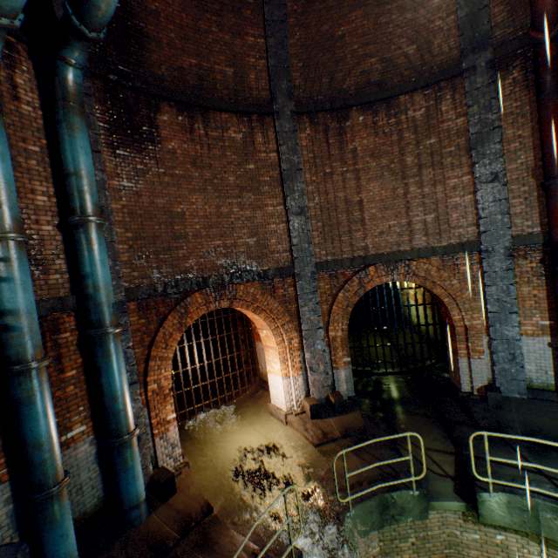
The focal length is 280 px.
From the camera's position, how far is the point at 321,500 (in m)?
6.15

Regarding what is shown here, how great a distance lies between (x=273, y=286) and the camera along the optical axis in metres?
8.70

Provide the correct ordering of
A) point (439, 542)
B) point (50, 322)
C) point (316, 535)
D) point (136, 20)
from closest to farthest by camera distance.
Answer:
point (50, 322) → point (316, 535) → point (439, 542) → point (136, 20)

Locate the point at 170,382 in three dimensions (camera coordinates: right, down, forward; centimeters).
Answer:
(-272, 259, 699)

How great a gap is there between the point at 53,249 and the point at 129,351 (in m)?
2.49

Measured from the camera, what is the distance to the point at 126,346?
6.04 metres

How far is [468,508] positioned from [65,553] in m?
7.56

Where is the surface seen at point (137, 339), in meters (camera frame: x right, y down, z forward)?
(-3.26, 1.40, 6.43)

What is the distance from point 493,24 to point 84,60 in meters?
9.89

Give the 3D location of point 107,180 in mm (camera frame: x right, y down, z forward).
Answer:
(-3802, -2196, 6191)

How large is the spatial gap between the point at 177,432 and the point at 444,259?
29.3ft

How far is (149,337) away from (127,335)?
24.8 inches

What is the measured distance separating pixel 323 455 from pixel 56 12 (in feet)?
37.2

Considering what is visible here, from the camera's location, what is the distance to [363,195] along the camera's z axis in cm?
896

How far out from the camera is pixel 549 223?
6.80m

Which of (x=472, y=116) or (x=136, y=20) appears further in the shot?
(x=472, y=116)

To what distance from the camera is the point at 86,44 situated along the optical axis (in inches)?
195

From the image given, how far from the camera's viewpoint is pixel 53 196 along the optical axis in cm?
533

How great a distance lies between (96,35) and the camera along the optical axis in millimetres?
4793

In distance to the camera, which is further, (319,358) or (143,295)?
(319,358)

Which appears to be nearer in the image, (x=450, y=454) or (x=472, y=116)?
(x=450, y=454)

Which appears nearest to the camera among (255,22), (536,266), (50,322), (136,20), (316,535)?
(50,322)

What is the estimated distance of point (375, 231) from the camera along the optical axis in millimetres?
8969
